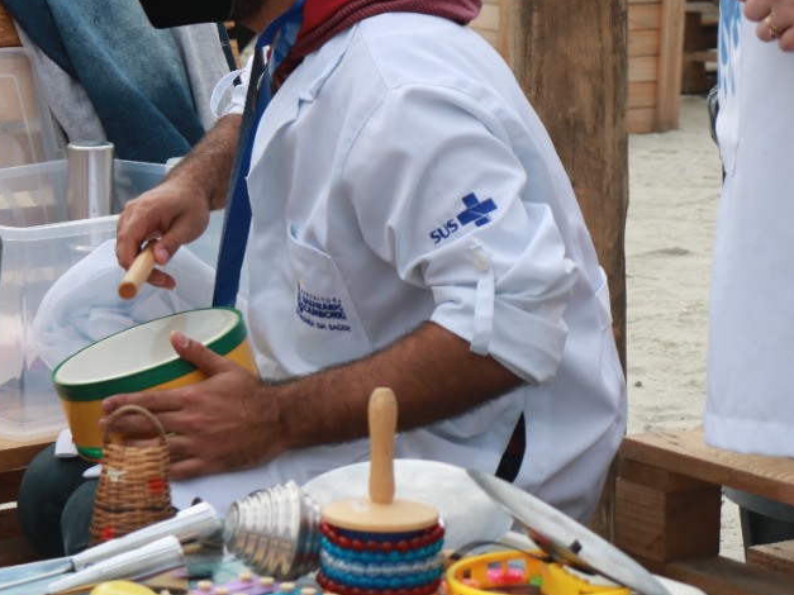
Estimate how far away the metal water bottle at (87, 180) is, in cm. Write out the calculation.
Edges: (90, 142), (90, 219)
Physical size ≈ 14.3 cm
Size in the image = 219 - 142 = 77 px
Focal length ≈ 2090 px
Distance = focal length · physical size / size in the image = 2090 · 14.3 / 77 = 388.1 cm
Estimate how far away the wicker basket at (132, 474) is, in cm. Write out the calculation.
Edges: (133, 404), (116, 538)
Physical size ≈ 14.8 cm
Size in the image = √((133 - 116)² + (538 - 404)²) = 135 px
Distance = focal length · physical size / size in the image = 2090 · 14.8 / 135 = 229.1 cm
